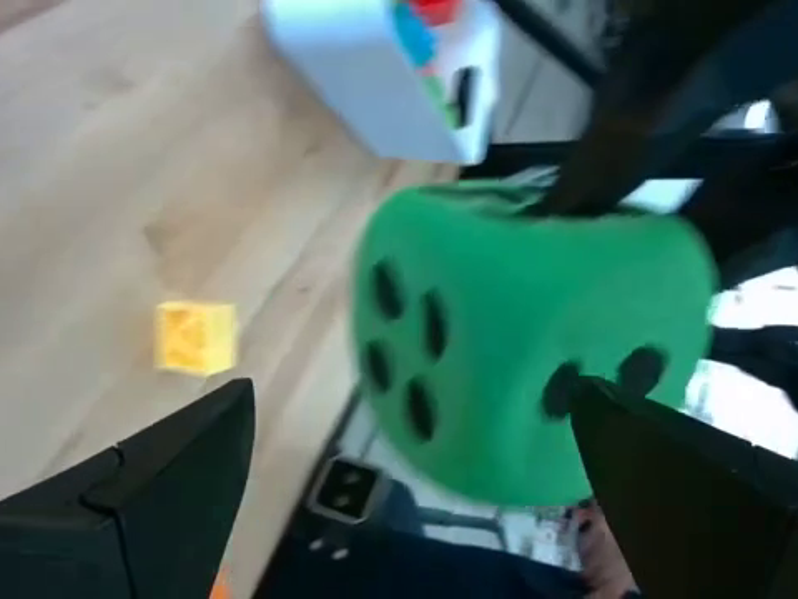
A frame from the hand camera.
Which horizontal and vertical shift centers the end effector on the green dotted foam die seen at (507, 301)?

Right 0.8 inches; up 0.6 inches

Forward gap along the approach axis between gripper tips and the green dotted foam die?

0.6 inches

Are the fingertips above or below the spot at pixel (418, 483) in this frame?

Above

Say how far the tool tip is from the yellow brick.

6.8 inches

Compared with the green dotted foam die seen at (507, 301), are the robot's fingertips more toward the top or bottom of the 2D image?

Bottom

